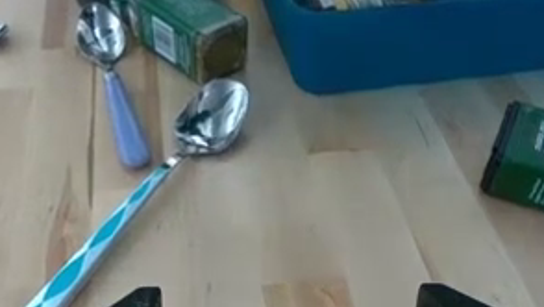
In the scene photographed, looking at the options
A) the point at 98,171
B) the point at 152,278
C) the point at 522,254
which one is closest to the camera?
the point at 152,278

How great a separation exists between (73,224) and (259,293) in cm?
11.3

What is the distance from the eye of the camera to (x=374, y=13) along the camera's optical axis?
0.382 meters

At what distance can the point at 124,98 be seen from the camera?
15.76 inches

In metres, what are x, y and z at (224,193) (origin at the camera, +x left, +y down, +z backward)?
(0.028, 0.024, -0.349)

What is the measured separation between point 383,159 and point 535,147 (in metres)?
0.085

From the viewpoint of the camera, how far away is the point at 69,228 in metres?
0.326

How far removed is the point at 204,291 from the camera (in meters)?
0.300

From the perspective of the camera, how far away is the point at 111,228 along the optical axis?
0.312 m

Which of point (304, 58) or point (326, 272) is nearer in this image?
point (326, 272)

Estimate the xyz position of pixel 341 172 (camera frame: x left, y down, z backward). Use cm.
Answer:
(-4.1, 1.2, -36.6)

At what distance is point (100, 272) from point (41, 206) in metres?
0.063

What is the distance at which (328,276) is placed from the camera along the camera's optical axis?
0.309 m

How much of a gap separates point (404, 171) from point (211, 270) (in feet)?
0.444

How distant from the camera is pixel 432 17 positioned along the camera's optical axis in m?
0.393

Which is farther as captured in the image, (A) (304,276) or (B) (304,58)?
(B) (304,58)

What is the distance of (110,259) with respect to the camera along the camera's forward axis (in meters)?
0.311

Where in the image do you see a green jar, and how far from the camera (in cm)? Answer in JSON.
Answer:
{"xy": [182, 24], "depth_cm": 40.8}
